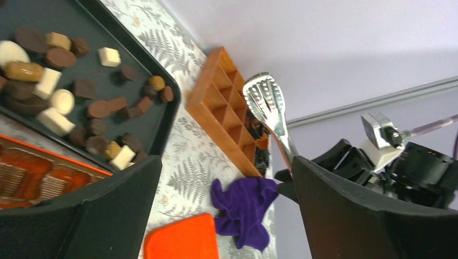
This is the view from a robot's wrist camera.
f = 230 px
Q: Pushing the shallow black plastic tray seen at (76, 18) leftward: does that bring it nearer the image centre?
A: No
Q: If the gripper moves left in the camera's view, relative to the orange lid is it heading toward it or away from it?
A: Toward it
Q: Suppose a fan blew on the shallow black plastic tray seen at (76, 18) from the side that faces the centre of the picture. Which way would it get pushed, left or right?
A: Left
